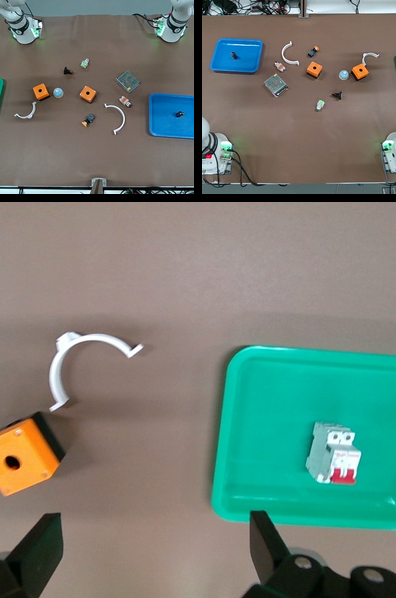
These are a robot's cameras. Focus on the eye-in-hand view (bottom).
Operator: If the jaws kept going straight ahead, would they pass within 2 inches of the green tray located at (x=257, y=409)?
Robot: no
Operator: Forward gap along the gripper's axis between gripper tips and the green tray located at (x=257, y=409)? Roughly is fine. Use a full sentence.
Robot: Along the gripper's pointing direction, the green tray located at (x=257, y=409) lies ahead of the fingertips by 29 centimetres.
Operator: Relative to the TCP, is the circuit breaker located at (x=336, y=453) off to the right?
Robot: yes
